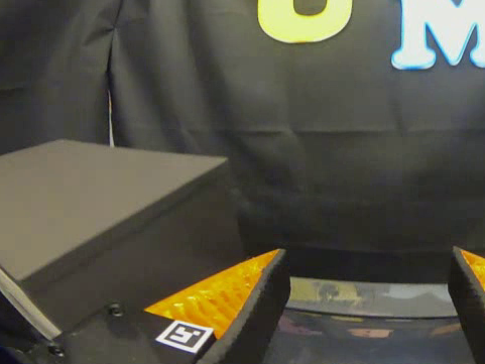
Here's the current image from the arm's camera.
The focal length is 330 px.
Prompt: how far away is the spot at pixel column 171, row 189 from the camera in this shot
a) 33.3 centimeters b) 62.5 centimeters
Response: a

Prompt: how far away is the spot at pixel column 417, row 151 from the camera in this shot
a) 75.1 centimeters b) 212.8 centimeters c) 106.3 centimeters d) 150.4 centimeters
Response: a

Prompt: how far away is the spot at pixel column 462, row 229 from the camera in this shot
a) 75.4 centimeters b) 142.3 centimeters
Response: a

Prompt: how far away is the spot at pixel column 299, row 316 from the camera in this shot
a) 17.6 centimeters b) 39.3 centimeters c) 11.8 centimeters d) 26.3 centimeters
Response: b

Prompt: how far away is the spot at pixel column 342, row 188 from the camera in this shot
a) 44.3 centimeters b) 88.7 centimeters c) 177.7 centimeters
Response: b

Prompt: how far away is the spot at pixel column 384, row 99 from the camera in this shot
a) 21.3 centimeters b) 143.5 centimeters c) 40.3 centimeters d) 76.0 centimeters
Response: d

